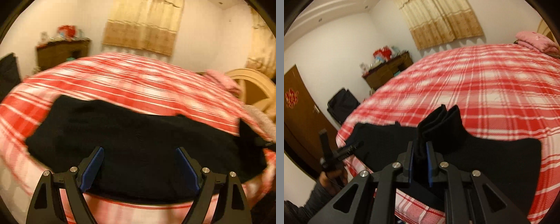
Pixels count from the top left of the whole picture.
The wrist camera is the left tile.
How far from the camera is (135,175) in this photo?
0.110 m

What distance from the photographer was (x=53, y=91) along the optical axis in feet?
0.614

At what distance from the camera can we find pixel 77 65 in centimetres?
37.1

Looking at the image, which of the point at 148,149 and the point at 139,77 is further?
the point at 139,77

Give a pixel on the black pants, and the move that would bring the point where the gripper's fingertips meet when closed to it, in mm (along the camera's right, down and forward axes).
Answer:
[134, 137], offset (-6, -9, 14)

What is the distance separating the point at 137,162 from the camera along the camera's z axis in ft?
0.400

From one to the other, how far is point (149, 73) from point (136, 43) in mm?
1795

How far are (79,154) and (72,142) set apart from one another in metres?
0.018

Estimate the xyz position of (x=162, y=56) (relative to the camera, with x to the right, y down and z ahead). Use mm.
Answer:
(497, -1336, 1932)

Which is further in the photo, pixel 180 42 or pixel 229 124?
pixel 180 42

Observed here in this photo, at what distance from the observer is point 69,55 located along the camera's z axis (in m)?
1.364

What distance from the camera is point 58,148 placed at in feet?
0.333

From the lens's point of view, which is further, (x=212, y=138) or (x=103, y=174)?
(x=212, y=138)

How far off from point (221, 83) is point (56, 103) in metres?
1.529

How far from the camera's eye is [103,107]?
0.167 meters

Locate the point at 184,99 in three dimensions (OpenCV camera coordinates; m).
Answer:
(0.154, -0.070, 0.340)

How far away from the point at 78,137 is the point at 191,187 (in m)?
0.136

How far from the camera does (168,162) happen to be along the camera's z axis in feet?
0.425
